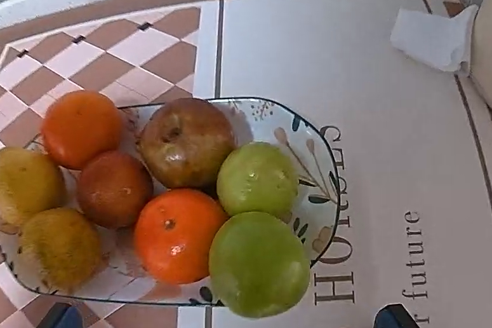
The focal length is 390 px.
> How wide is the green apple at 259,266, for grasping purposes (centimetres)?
5.5 cm
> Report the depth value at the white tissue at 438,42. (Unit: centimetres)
31.5 cm
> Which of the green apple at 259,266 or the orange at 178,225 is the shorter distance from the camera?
the green apple
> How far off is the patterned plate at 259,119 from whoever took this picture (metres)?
0.300 m
